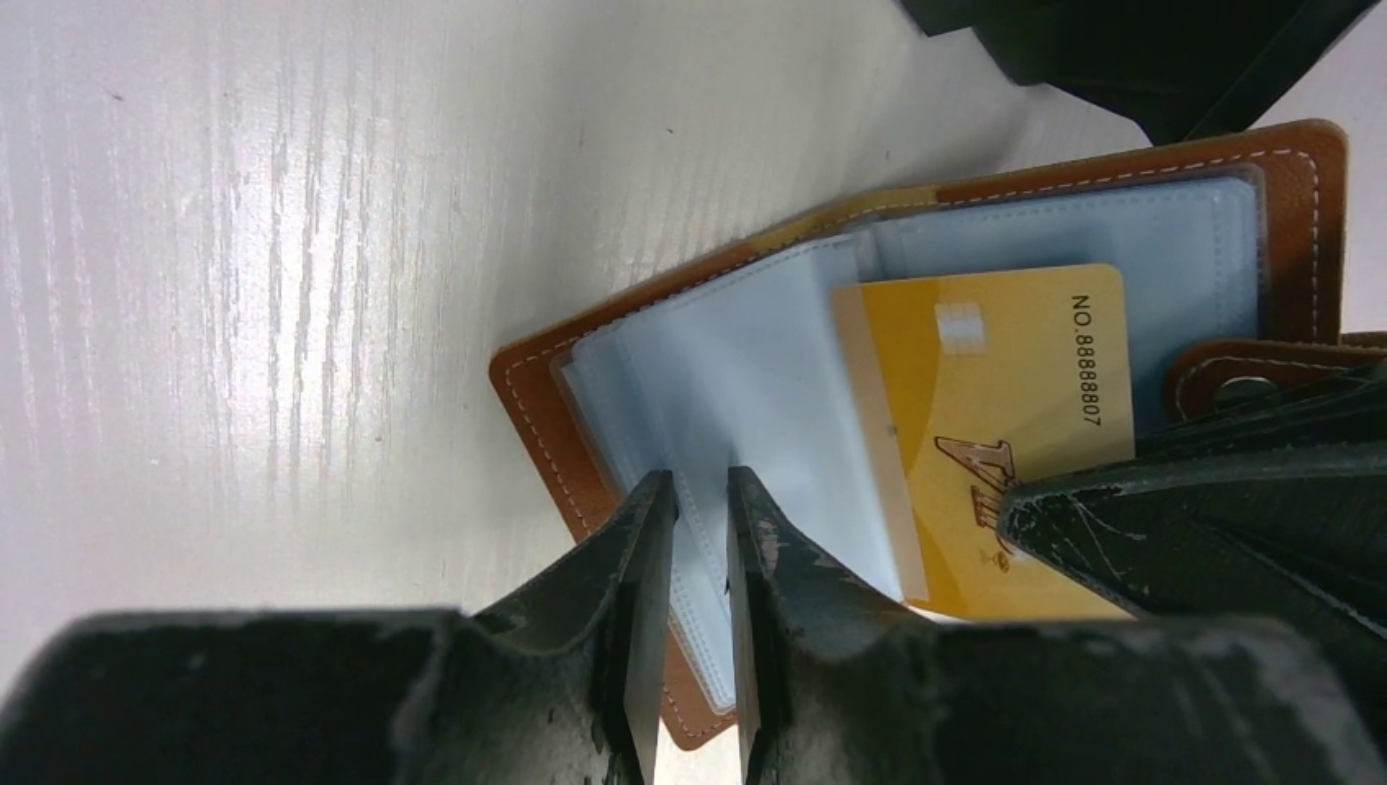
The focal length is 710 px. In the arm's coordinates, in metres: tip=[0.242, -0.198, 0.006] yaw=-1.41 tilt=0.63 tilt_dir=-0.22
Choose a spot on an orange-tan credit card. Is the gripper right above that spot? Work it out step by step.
Orange-tan credit card: pixel (985, 355)
Where the gripper would land: (695, 482)
Gap right in the image ≈ 0.047 m
Gap up in the image ≈ 0.031 m
Image right, in the arm's axes = (cos(yaw), sin(yaw)) = (cos(-1.41), sin(-1.41)) = (0.160, -0.987)
Image up, in the arm's axes = (-sin(yaw), cos(yaw)) = (0.987, 0.160)
Move = gap right × image right + gap up × image up = 0.047 × (0.160, -0.987) + 0.031 × (0.987, 0.160) = (0.038, -0.041) m
Target = tip + move = (0.242, -0.198) + (0.038, -0.041) = (0.280, -0.239) m
Length of the move = √(0.038² + (-0.041)²) = 0.056 m
Lined up (within 0.02 m)? 0.056 ≥ 0.02, so no
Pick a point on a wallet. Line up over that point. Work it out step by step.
Wallet: pixel (1211, 216)
Where the gripper would land: (695, 482)
Gap right in the image ≈ 0.063 m
Gap up in the image ≈ 0.057 m
Image right, in the arm's axes = (cos(yaw), sin(yaw)) = (cos(-1.41), sin(-1.41)) = (0.160, -0.987)
Image up, in the arm's axes = (-sin(yaw), cos(yaw)) = (0.987, 0.160)
Move = gap right × image right + gap up × image up = 0.063 × (0.160, -0.987) + 0.057 × (0.987, 0.160) = (0.066, -0.053) m
Target = tip + move = (0.242, -0.198) + (0.066, -0.053) = (0.308, -0.251) m
Length of the move = √(0.066² + (-0.053)²) = 0.085 m
Lined up before the move (within 0.02 m)? 0.085 ≥ 0.02, so no
